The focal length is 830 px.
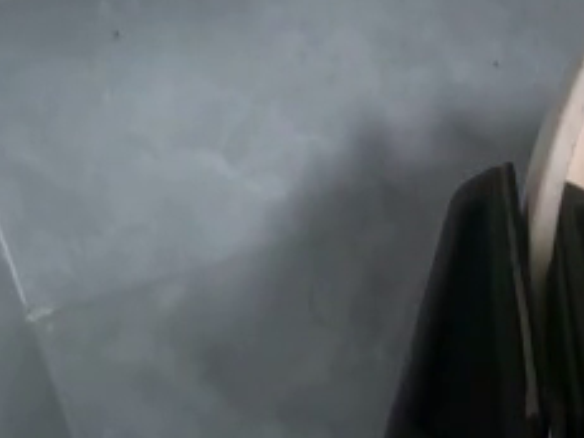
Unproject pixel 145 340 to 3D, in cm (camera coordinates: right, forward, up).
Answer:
(-12.0, 73.9, -10.4)

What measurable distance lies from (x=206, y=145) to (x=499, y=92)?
249 mm

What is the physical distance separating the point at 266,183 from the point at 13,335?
0.783ft

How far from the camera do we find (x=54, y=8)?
2.378 feet

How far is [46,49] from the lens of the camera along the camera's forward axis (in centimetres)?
72.9

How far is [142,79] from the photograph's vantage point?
721 mm

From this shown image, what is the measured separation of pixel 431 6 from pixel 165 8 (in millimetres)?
217

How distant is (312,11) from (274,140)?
0.111 m

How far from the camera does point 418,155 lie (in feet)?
2.269

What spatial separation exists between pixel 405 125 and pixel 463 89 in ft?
0.188

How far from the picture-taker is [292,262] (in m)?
0.715

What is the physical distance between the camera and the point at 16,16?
0.730 metres

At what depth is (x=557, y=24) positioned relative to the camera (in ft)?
2.185

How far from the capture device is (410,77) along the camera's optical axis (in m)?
0.688

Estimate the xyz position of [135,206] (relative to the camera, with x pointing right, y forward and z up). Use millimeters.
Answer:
(-126, 731, 10)

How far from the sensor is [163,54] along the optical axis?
716 mm

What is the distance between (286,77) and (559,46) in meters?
0.230

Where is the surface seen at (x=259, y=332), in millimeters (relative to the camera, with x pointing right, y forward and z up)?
(-25, 723, -97)
